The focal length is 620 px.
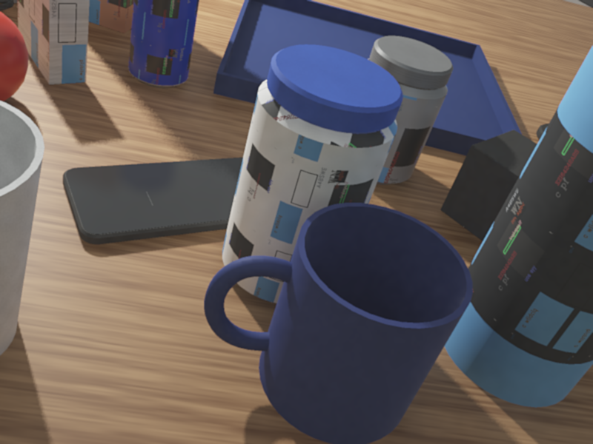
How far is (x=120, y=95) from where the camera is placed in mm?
526

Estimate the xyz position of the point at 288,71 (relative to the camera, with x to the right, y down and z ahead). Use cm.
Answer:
(-0.4, -7.5, 31.0)

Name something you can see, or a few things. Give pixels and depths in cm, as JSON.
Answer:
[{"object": "mug", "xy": [337, 343], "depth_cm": 27.3}, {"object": "phone", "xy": [151, 198], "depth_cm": 41.6}, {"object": "jar", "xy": [308, 150], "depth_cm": 30.7}]

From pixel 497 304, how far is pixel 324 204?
0.111 metres

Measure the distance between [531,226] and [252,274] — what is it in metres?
0.144

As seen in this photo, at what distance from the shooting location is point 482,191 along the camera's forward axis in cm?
47.3

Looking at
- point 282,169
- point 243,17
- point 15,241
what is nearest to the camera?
point 15,241

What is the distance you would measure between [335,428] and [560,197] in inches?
6.15

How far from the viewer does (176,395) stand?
313 millimetres

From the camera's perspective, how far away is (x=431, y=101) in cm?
46.7

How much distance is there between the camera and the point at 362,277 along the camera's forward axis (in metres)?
0.354

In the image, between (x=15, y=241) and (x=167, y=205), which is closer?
(x=15, y=241)

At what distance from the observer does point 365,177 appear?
1.071ft

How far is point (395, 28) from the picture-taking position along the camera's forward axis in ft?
2.568

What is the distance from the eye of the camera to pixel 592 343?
332 millimetres

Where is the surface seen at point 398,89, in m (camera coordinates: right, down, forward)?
(0.053, -0.069, 0.325)

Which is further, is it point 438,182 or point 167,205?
point 438,182

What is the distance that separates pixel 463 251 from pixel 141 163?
0.245m
